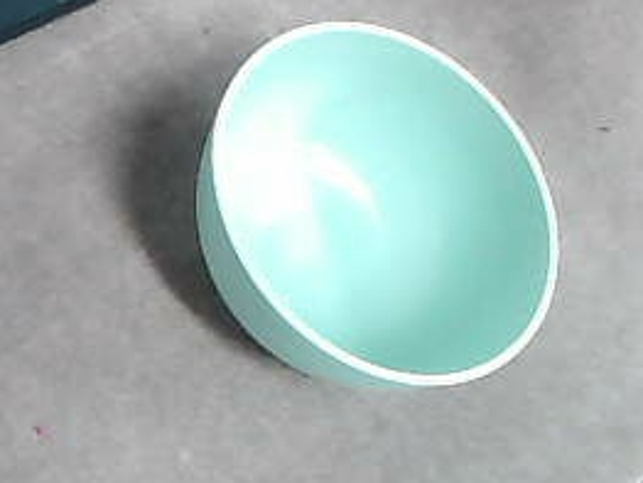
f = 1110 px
[request] Give the depth of the spot at (x=131, y=290) relative to the camera. Answer in centimeters.
[reply] 34.8cm
[request] Find out if the spot at (x=241, y=158) is farther than 20cm from the camera
True or false?
[reply] true
[request] In three-dimensional space, how far apart are the spot at (x=241, y=158) and the spot at (x=499, y=479) (centimeters)?
[reply] 14.1cm
[request] Report the depth value at the spot at (x=361, y=145). Answer in centimeters.
[reply] 39.8cm
[request] Is distance camera to the spot at (x=607, y=50) smaller than 30cm? True or false?
[reply] false
[request] The spot at (x=69, y=236) — depth (centimeters)?
[reply] 34.5cm
[request] Give the depth of the spot at (x=499, y=479) relative to the camera. Answer in centimeters.
[reply] 38.4cm
[request] Say the depth of the spot at (x=609, y=329). Answer in centimeters.
[reply] 43.6cm
